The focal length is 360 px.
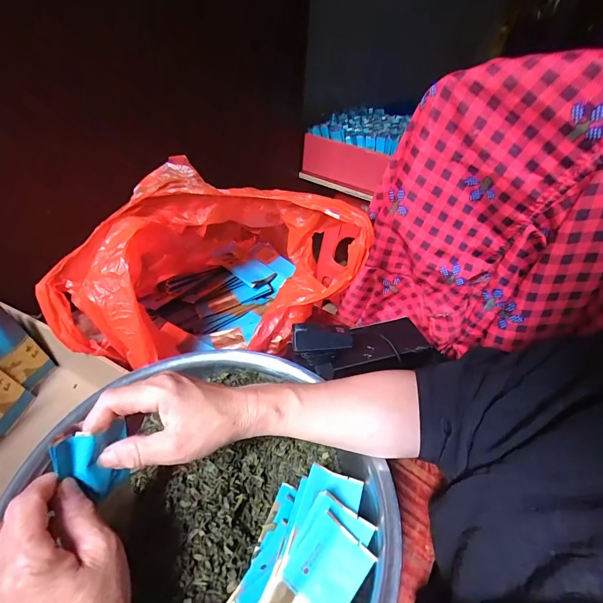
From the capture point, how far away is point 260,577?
1.038 feet

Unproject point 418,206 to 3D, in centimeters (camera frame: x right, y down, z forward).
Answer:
(13.7, -11.1, 42.2)

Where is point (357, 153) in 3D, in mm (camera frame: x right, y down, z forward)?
(144, -378, 923)

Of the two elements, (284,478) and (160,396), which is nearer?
(160,396)

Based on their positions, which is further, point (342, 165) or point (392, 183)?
point (342, 165)

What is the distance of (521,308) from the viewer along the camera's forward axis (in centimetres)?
40.6

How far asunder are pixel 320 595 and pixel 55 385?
0.43 m

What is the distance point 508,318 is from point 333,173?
0.69 meters

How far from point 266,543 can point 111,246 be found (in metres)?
0.34

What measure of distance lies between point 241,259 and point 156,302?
0.17 metres

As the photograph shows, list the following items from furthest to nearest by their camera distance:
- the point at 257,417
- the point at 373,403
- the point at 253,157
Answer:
the point at 253,157 > the point at 373,403 > the point at 257,417

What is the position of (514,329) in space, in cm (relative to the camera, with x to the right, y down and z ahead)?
(24.9, 3.3, 42.3)

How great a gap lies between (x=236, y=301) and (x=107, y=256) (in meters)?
0.24

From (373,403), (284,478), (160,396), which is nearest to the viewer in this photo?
(160,396)

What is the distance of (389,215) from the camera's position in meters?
0.45

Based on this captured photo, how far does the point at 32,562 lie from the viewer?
0.687ft

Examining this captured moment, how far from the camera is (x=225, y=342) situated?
54.3cm

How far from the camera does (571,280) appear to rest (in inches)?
14.54

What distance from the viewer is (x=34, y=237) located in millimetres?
617

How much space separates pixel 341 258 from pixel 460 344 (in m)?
0.78

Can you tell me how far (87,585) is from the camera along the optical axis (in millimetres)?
217

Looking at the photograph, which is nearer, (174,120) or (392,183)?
(392,183)

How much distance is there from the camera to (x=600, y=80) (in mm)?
295
